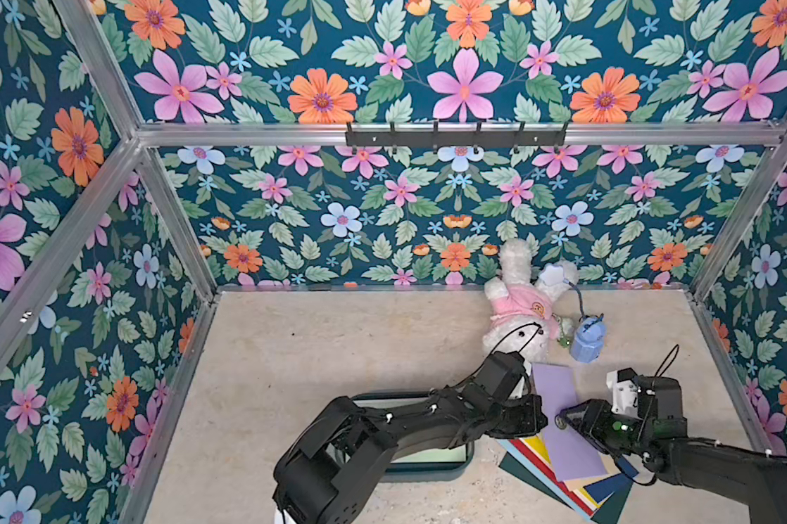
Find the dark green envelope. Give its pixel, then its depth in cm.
(608, 518), 88.7 cm
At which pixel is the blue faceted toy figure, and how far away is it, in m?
(590, 331), 1.030 m
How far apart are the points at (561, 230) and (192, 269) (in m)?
0.84
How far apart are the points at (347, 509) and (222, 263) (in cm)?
84.9
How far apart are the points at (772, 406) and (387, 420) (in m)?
0.85
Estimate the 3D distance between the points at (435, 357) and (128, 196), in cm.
66.5
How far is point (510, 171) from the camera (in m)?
1.03
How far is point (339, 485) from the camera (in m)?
0.54
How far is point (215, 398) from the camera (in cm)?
104.2
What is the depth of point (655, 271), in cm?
123.1
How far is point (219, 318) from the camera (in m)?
1.18
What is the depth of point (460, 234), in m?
1.15
